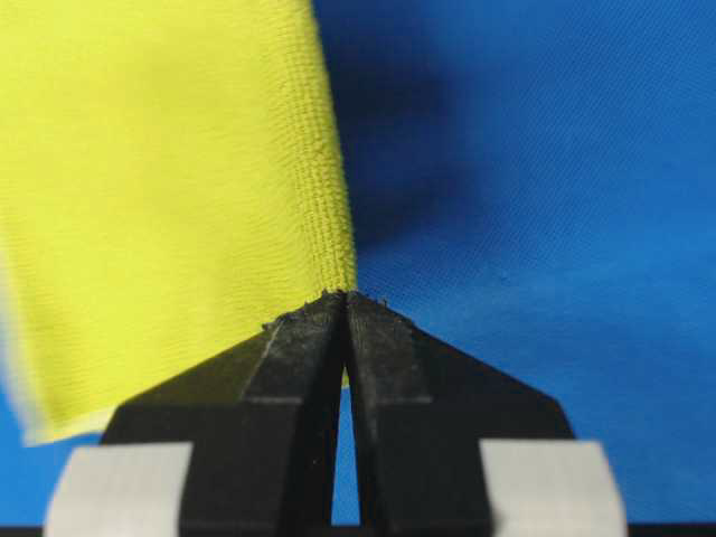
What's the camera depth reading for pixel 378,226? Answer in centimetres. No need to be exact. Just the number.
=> 24
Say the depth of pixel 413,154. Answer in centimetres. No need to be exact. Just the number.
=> 23
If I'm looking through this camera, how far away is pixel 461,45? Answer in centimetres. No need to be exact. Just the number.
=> 23
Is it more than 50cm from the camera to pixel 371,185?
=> No.
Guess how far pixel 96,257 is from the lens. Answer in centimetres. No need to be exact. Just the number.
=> 21
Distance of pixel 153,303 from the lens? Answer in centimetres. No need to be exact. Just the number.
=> 21
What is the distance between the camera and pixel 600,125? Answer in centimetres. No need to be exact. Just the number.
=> 23
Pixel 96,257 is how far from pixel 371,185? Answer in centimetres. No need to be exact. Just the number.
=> 9
